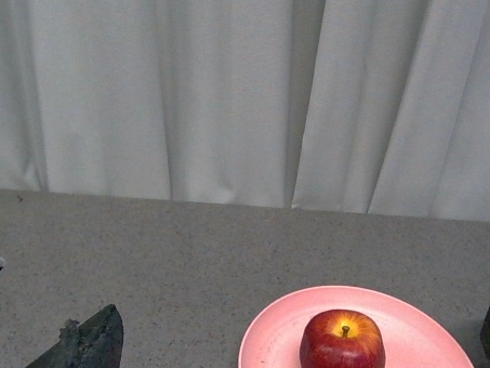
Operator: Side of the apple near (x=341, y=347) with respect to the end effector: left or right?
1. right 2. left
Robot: 1. right
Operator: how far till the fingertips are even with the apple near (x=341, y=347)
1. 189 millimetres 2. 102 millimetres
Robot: 1. 189 millimetres
